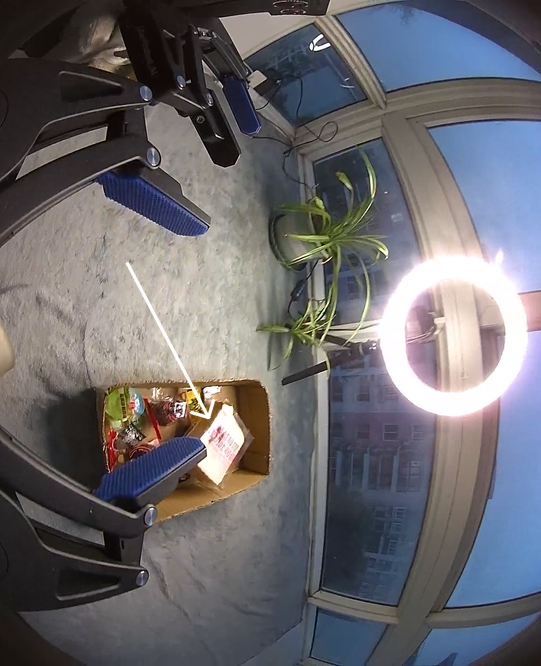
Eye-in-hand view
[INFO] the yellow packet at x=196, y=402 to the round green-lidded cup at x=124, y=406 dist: 121mm
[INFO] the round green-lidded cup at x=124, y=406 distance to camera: 252mm
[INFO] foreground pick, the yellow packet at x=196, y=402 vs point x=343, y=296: The yellow packet at x=196, y=402
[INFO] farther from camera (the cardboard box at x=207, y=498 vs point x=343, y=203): Point x=343, y=203
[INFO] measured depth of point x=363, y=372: 619mm
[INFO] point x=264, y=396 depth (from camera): 409mm
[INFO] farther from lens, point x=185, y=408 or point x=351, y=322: Point x=351, y=322
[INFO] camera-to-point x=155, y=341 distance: 329mm
